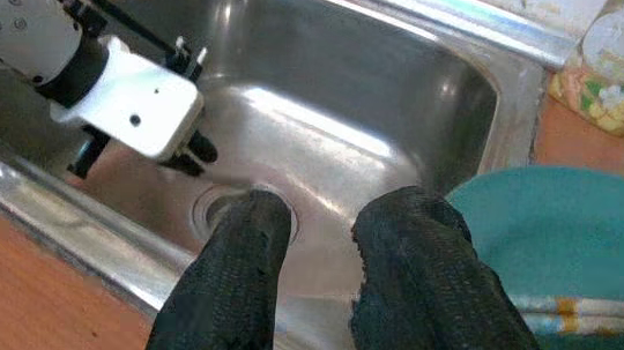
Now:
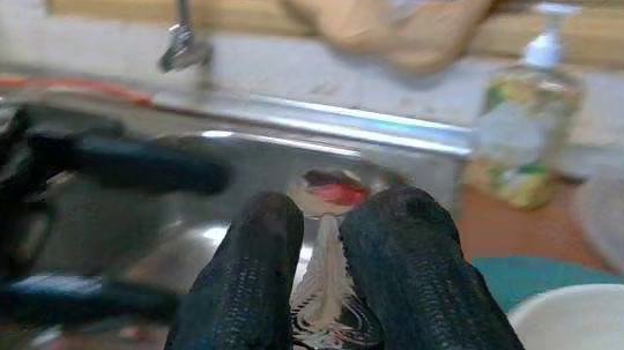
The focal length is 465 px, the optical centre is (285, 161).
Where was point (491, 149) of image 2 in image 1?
[595, 59]
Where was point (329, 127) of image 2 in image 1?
[405, 1]
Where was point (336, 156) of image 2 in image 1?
[409, 35]
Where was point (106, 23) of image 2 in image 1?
out of view
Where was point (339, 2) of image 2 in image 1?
out of view
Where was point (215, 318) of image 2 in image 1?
on the gripper
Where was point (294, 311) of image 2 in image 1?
on the gripper
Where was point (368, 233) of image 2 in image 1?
on the gripper
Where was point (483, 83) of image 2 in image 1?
out of view
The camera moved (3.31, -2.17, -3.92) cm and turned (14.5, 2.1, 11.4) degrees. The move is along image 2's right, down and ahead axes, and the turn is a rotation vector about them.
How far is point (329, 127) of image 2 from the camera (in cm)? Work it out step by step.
Same point in image 1: (405, 1)
Lens distortion: small
Without the rotation = (405, 1) rotated by (-14.5, -2.1, -11.4) degrees = (360, 107)
Parallax in x = 360 − 329 = 31 px
Pixels from centre = 360 − 285 = 75 px
Depth = (focal length × move right − pixels from centre × move ahead) / parallax = (465 × 3.31 − 75 × (-3.92)) / 31 = (1539.15 − (-294)) / 31 = 1833.15 / 31 = 59.1 cm
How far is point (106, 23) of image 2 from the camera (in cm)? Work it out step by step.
Same point in image 1: out of view, so can't triangulate
Estimated depth ≈ 73.4 cm
